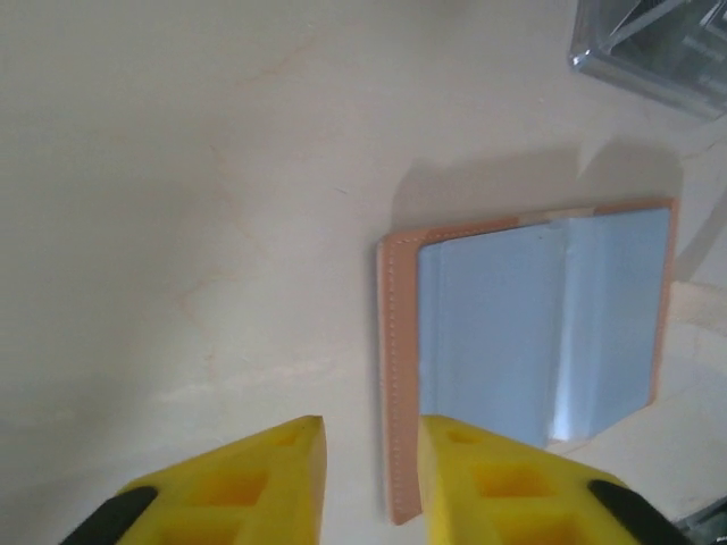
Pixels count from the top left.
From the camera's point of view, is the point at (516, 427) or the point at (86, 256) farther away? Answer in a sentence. Of the point at (86, 256) and the point at (516, 427), the one farther from the camera is the point at (516, 427).
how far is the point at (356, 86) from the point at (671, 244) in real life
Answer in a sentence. The point at (671, 244) and the point at (356, 86) sit about 18.2 cm from each other.
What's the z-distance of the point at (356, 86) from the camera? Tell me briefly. The depth of the point at (356, 86) is 12.5 cm.
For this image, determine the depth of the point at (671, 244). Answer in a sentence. The point at (671, 244) lies at roughly 21.6 cm from the camera.
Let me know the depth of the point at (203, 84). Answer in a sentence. Along the camera's viewing axis, the point at (203, 84) is 10.7 cm out.
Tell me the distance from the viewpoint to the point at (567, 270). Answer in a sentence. The point at (567, 270) has a depth from the camera of 16.9 cm.
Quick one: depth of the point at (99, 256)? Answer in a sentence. From the viewpoint of this photo, the point at (99, 256) is 10.3 cm away.
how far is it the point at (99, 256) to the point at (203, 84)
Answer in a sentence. The direct distance between the point at (99, 256) and the point at (203, 84) works out to 4.8 cm.
